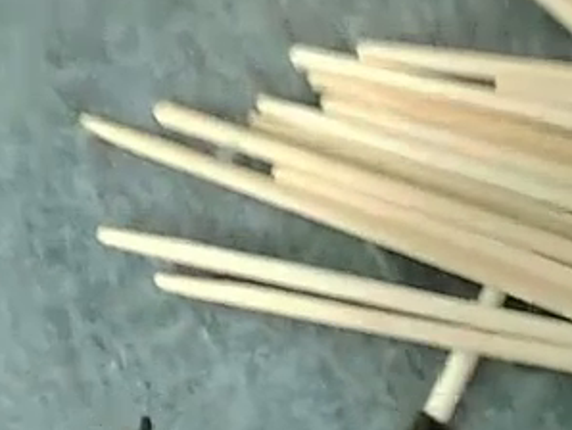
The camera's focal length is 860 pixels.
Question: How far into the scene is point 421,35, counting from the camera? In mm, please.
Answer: It's 229 millimeters away.

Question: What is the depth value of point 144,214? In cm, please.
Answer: Maybe 23.3 centimeters.

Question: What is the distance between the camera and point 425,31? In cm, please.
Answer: The camera is 22.9 centimeters from point 425,31.

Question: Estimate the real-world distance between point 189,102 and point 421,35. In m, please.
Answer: It comes to 0.062 meters.

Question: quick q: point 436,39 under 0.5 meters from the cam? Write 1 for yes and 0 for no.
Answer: 1

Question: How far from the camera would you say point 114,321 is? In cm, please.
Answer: About 22.9 centimeters from the camera.

